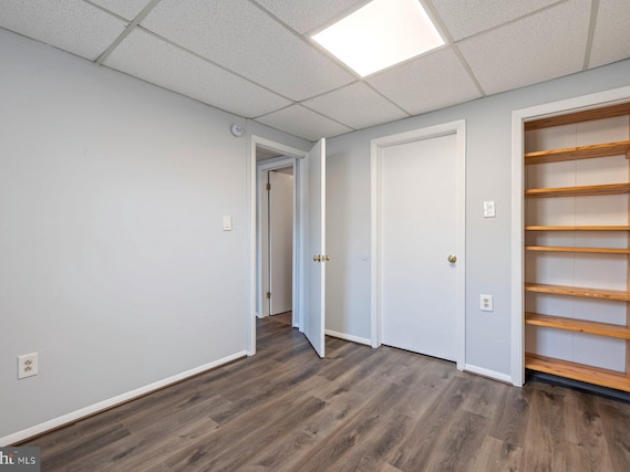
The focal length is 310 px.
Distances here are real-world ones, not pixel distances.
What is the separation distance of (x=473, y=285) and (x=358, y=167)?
1569mm

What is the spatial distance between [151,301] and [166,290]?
126mm

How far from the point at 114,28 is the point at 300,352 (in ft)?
9.01

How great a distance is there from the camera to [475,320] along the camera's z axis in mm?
2474

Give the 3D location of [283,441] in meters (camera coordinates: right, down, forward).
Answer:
(-0.17, 1.14, 1.70)

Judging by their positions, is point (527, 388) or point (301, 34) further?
point (527, 388)

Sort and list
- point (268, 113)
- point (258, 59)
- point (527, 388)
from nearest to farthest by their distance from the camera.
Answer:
point (258, 59) < point (527, 388) < point (268, 113)

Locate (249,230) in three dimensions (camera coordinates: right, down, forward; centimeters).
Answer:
(-60, -5, 284)

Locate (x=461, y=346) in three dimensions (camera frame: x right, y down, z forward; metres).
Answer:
(1.21, 0.92, 2.54)

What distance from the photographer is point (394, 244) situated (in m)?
3.01

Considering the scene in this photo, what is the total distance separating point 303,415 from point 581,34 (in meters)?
2.69

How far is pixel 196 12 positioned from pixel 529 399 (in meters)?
3.06

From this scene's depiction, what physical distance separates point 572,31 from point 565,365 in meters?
2.18

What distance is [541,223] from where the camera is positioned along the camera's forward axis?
94.4 inches

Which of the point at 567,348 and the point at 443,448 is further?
the point at 567,348

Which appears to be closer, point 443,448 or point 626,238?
point 443,448

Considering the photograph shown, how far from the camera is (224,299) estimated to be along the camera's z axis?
267 centimetres

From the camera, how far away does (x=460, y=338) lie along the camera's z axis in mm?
2544

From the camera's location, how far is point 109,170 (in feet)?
6.55

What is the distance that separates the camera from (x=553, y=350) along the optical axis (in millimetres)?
2370

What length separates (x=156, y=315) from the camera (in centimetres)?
223

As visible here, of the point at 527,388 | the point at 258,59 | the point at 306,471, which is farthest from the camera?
the point at 527,388

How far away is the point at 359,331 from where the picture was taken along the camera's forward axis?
3197mm
